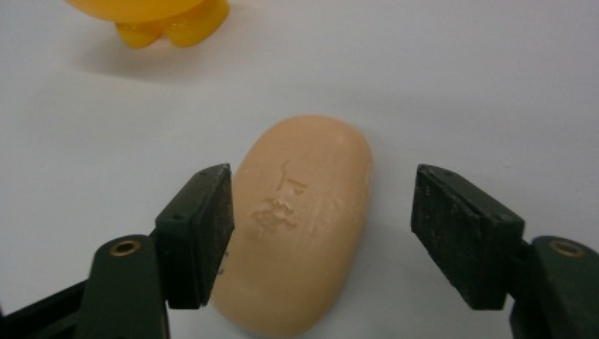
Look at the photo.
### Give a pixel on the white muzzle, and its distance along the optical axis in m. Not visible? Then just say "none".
none

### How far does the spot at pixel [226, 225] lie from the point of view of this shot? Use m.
roughly 0.089 m

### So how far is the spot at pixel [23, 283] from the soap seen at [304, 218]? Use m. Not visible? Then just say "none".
roughly 0.150 m

